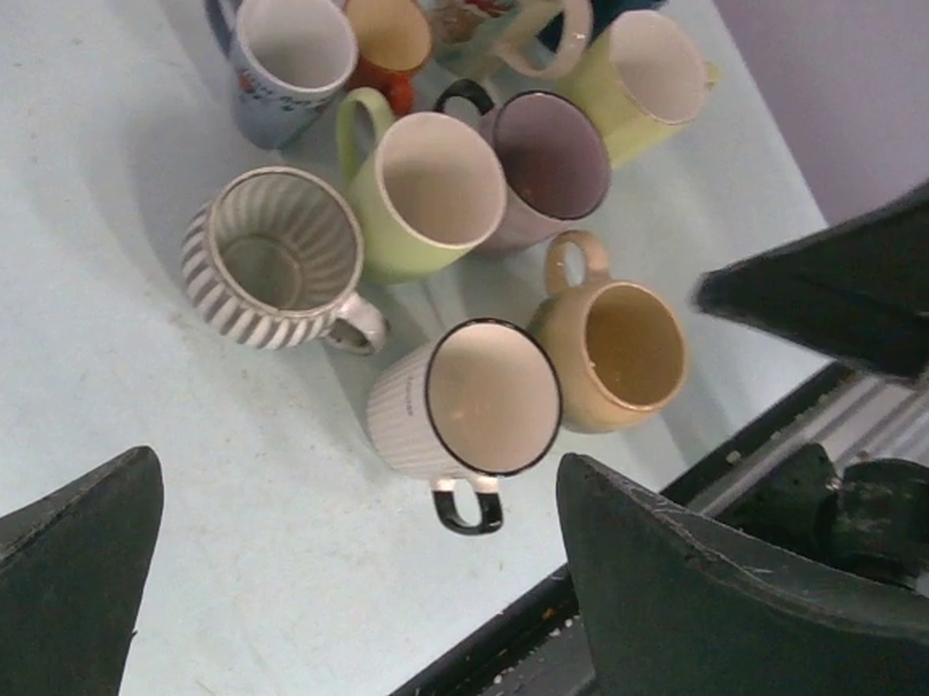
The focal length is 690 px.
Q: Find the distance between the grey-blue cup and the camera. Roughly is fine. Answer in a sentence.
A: From where the picture was taken, the grey-blue cup is about 41 cm away.
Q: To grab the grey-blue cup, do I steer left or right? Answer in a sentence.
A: To grasp the grey-blue cup, the jaws have to slide left.
